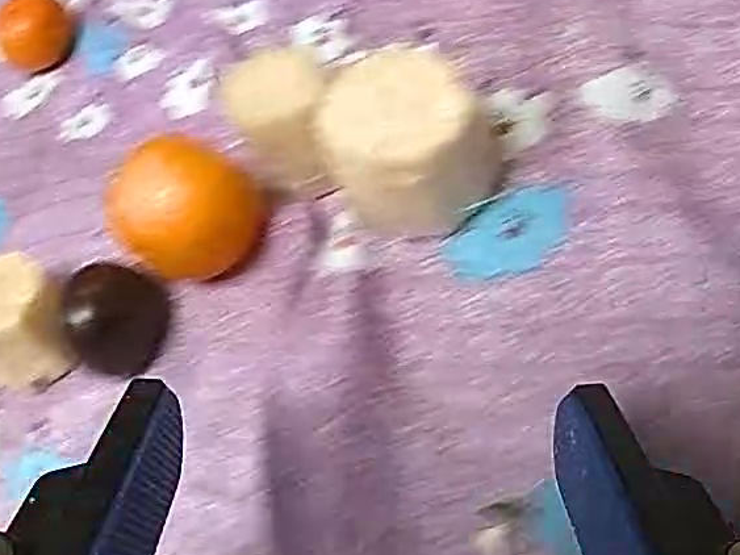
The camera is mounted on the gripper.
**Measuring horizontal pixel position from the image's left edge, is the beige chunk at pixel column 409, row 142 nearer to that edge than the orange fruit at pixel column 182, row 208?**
no

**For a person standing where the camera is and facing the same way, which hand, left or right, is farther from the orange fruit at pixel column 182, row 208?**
right

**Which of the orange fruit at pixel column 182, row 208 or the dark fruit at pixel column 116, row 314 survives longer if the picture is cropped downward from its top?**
the dark fruit

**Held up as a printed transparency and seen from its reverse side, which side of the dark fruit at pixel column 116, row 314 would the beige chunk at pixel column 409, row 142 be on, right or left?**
left

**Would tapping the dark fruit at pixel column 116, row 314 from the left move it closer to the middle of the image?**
yes

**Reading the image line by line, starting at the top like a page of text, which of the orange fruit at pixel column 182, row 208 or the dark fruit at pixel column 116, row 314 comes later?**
the dark fruit

